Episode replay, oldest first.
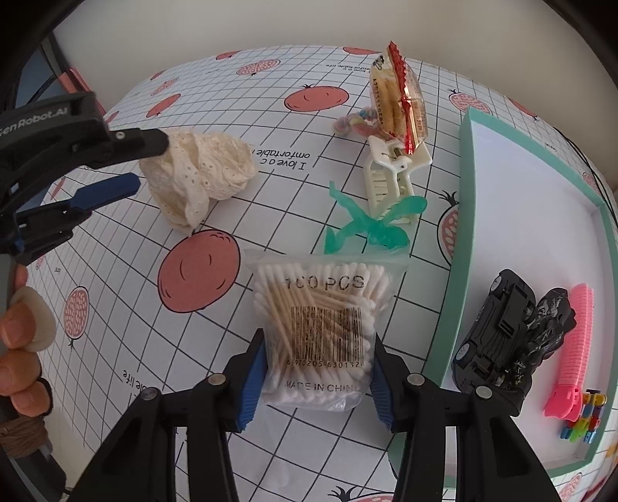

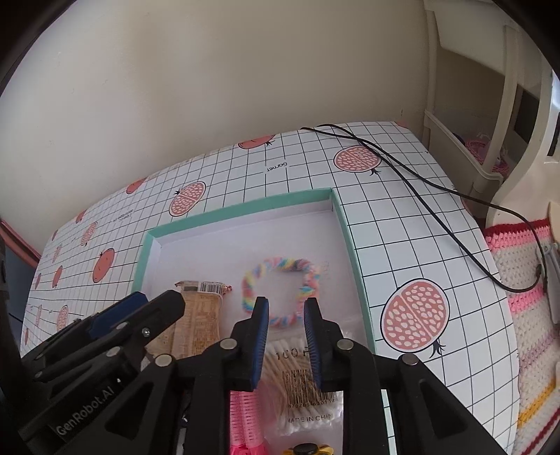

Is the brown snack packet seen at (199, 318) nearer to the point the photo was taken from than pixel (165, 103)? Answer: Yes
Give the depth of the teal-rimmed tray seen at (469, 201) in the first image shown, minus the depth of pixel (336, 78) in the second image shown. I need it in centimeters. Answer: -17.1 cm
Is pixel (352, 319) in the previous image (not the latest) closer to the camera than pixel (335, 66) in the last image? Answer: Yes
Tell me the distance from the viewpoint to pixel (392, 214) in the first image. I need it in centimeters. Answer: 12.6 cm
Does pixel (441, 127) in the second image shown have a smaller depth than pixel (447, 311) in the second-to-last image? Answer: No
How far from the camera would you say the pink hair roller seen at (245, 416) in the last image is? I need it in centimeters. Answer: 11.4 cm
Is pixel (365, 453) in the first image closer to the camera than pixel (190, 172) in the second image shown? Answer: Yes
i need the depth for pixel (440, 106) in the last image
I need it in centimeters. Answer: 27.3 cm
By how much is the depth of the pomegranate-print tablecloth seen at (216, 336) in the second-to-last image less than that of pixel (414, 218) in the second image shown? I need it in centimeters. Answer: 6.5 cm
